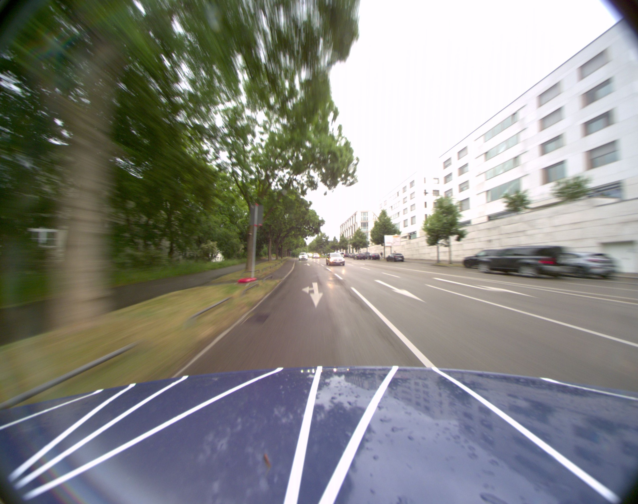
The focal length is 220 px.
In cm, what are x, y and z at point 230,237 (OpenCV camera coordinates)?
(-1136, -214, 2820)

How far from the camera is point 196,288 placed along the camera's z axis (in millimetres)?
10049

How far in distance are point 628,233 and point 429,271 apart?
1329 centimetres

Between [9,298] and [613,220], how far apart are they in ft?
105

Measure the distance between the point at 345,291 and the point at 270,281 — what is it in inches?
164

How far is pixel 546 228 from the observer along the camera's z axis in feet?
69.3

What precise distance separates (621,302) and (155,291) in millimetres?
16189

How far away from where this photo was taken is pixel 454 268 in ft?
76.5

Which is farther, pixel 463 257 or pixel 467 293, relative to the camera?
pixel 463 257

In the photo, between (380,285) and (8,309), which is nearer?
(8,309)

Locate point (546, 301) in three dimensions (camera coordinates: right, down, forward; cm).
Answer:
(710, 148, 704)

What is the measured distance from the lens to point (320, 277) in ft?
47.2

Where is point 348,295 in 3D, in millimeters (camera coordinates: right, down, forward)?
(1108, 1597, 8780)

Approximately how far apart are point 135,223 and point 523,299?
1406 centimetres

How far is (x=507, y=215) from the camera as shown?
30354mm

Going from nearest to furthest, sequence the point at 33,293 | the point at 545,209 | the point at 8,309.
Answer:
the point at 8,309 → the point at 33,293 → the point at 545,209

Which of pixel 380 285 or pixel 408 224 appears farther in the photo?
pixel 408 224

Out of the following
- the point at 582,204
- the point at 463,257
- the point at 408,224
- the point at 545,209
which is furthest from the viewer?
the point at 408,224

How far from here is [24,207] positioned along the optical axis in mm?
6154

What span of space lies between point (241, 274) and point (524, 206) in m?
29.8

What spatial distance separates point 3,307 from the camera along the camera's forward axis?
5.68 m

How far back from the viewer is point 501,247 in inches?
1017

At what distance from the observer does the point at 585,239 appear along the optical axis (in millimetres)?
18241
